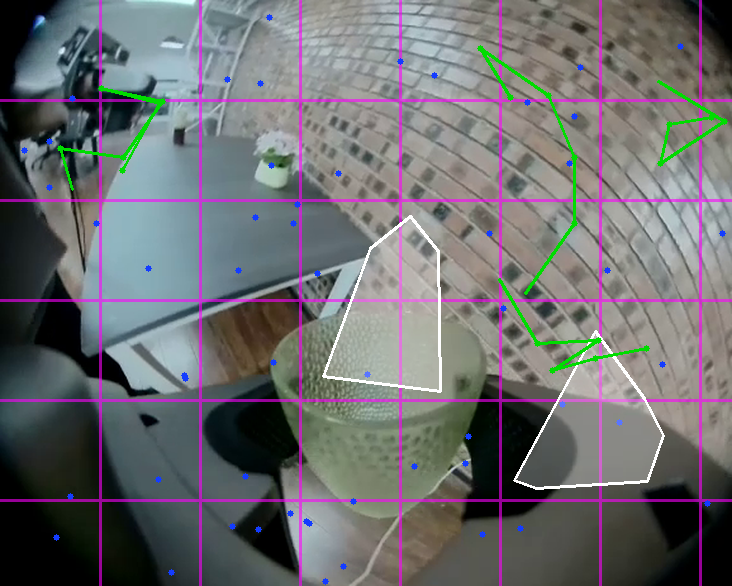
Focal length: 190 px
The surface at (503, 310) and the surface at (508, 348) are 13.5 centimetres apart.
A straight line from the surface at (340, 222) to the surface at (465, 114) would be 54.2 centimetres long.
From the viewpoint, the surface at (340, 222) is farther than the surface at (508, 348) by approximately 18.8 centimetres.
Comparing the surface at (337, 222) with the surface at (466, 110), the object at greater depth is the surface at (337, 222).
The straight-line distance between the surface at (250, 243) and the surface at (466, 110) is 67.8 centimetres.
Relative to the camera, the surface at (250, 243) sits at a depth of 43.8 centimetres.
